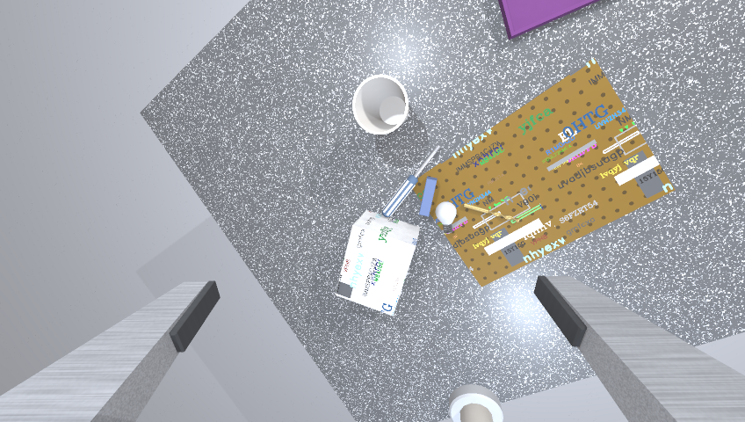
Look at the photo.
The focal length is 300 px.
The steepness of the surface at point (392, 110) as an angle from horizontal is 0 degrees.
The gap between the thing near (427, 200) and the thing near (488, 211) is 4.6 cm.
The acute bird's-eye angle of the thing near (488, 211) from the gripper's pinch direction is 15 degrees.
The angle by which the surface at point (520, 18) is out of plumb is 90 degrees.
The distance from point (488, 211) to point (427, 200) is 9.1 cm.
